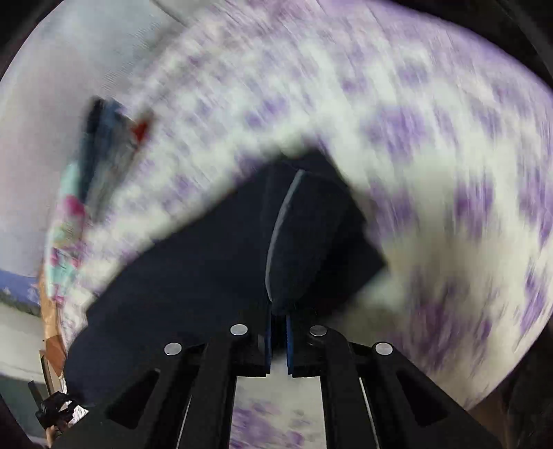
Say which is nearer to the lens: point (428, 164) or point (207, 139). point (428, 164)
What is the depth value of point (348, 233) in cm? Number only. 14.8
depth from camera for point (413, 143)
Answer in cm. Number only. 14.2
